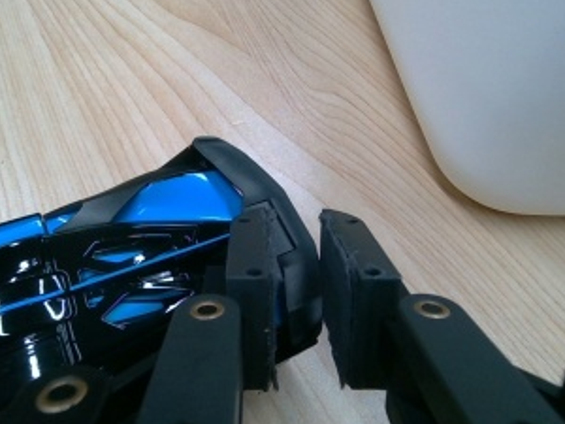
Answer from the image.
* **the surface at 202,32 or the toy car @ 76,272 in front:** toy car @ 76,272
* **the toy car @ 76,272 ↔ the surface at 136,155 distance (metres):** 0.077
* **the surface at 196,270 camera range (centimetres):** 9.4
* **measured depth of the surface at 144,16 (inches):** 7.9
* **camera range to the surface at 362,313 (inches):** 3.0
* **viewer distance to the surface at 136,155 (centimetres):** 15.6
